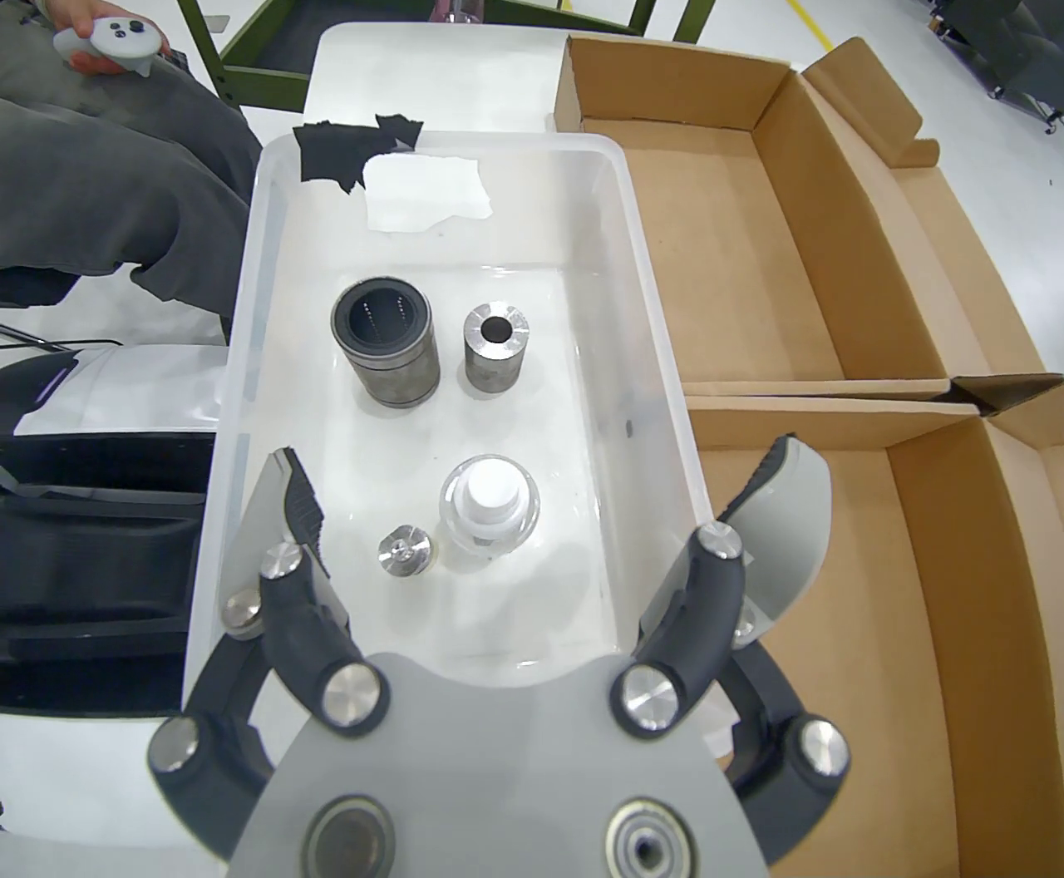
(1) How long is the smaller steel cylinder at (x=496, y=347) physically?
[A] 2.4 in
[B] 1.4 in
Solution: [A] 2.4 in
(2) What distance is there between the boxes at (x=731, y=249) and the small metal knob at (x=405, y=551)?
[A] 21.0 in
[B] 5.8 in
[C] 9.0 in
[D] 13.7 in
Solution: [D] 13.7 in
(3) From where this photo was taken, how far away is the small metal knob at (x=405, y=551)?
[A] 7.5 in
[B] 15.2 in
Solution: [A] 7.5 in
(4) How wide is the smaller steel cylinder at (x=496, y=347), for grasping purposes?
[A] 1.4 in
[B] 0.7 in
Solution: [A] 1.4 in
